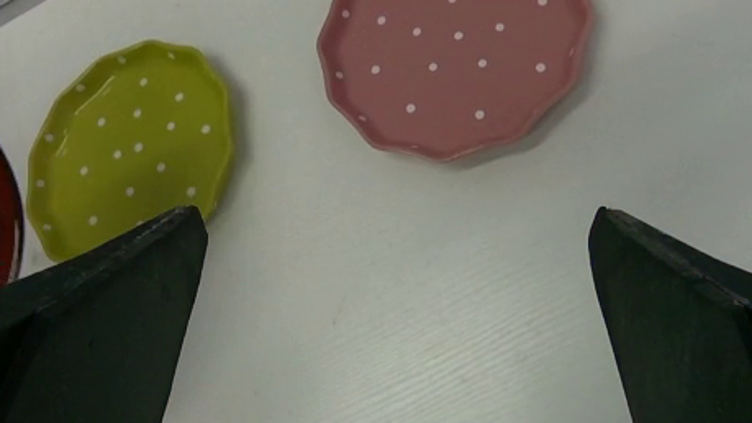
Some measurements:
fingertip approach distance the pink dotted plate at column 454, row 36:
11 inches
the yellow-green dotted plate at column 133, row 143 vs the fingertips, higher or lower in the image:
higher
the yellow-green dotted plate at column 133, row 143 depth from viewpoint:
21 inches
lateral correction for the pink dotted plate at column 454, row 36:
right
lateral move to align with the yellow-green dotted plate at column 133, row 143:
8 inches left
